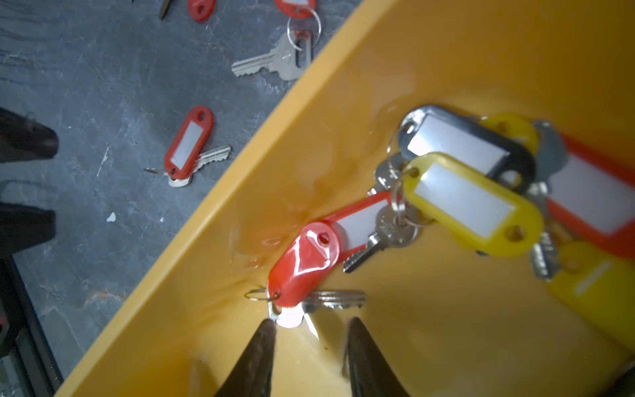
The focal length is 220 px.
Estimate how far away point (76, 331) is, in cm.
18.4
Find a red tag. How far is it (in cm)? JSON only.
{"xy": [307, 261], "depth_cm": 10.2}
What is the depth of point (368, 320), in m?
0.10
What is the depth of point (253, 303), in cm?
12.4
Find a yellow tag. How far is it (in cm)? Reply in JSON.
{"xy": [494, 218], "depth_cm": 7.6}
